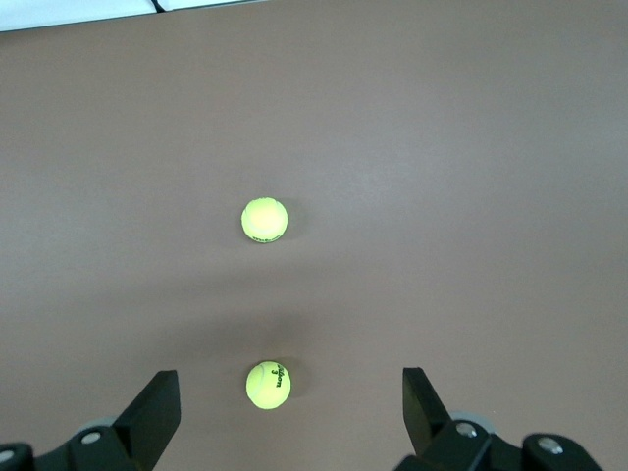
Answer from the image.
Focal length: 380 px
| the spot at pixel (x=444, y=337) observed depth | 610 millimetres |
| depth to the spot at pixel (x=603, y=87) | 591 millimetres |
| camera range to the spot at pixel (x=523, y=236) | 603 millimetres |
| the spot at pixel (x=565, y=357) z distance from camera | 612 millimetres |
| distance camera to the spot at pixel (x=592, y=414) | 617 millimetres |
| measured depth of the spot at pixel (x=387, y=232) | 602 millimetres |
